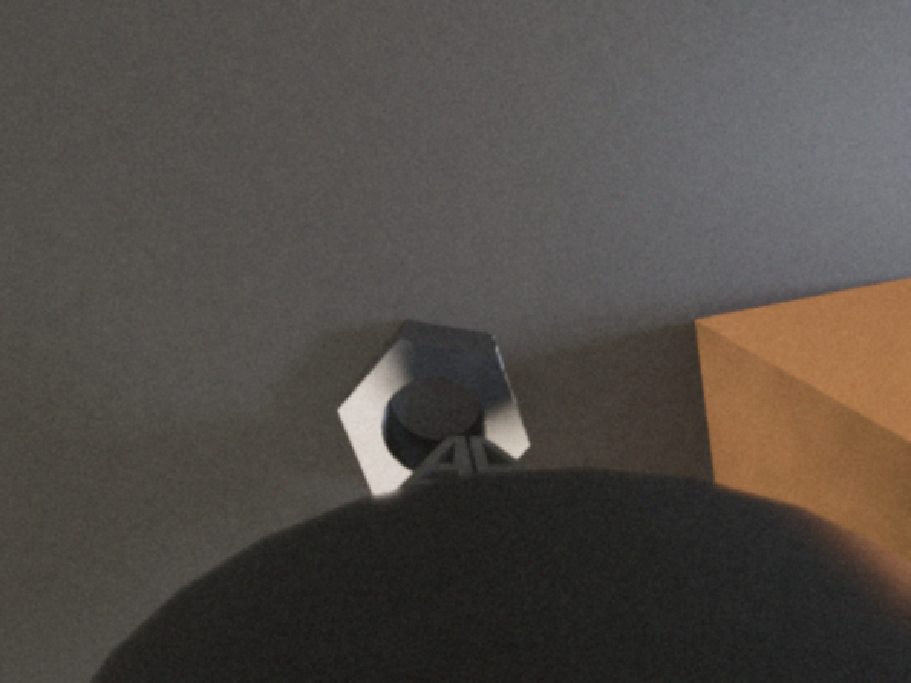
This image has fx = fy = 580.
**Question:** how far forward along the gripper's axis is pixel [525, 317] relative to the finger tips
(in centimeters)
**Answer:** ~2.9 cm.

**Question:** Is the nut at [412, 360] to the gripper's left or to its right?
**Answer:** Left.

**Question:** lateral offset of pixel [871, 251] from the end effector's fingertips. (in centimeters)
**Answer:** 9.8 cm to the right.

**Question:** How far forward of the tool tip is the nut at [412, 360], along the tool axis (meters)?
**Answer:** ~0.010 m.

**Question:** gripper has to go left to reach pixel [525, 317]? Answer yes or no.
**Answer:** No.

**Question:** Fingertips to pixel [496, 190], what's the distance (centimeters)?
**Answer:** ~6.2 cm.

